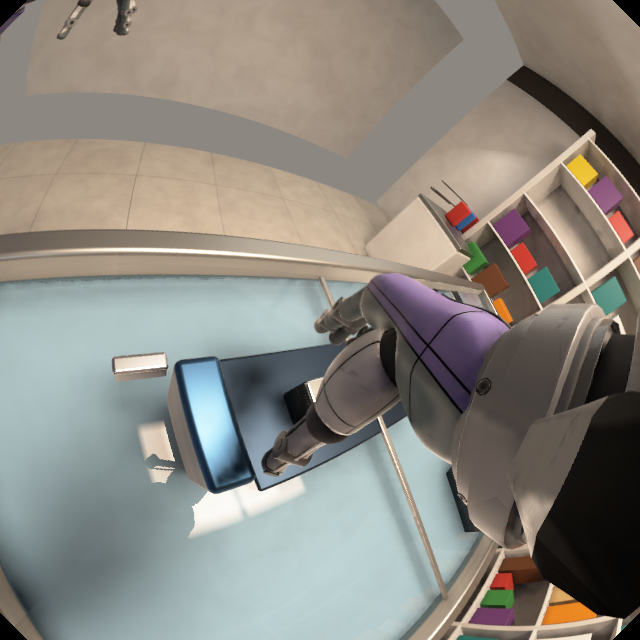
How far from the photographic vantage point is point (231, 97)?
2.242 meters

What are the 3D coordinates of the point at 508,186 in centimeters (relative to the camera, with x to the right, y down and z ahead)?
(199.5, -141.3, 200.5)

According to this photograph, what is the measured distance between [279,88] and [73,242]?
3564 mm

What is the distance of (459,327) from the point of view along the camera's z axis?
6.5 centimetres

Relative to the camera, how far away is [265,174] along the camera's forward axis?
2.082m

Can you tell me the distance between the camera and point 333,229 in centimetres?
222.9

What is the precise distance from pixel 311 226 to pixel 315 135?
2304 mm

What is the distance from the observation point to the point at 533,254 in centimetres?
181.4

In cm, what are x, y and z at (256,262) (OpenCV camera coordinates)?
(-8.3, -7.5, 33.0)

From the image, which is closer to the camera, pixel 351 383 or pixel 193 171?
pixel 351 383

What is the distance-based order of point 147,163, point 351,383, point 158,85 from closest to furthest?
1. point 351,383
2. point 147,163
3. point 158,85

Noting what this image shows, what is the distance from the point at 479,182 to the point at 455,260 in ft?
4.403

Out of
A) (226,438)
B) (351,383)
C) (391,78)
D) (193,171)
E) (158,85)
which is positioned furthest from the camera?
(391,78)

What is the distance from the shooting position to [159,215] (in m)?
1.234

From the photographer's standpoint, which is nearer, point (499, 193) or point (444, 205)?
point (499, 193)

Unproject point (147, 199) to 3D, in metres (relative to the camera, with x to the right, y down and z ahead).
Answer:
(-1.046, -0.731, 1.226)

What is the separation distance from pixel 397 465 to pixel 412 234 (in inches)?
78.52

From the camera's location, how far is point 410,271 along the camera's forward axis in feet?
1.920

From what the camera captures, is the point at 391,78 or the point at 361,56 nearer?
the point at 361,56

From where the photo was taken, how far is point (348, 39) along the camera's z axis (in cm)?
184.3

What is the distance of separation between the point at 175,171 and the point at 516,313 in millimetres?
3121

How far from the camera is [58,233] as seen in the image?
0.549ft

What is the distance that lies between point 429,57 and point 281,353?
4553 millimetres
